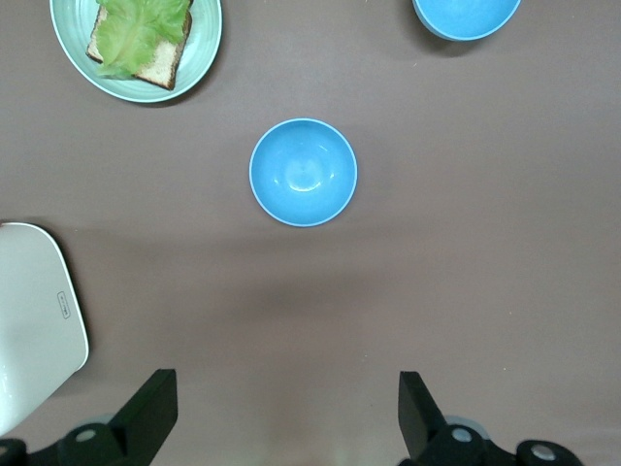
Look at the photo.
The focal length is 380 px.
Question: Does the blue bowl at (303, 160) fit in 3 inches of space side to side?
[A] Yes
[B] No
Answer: [B] No

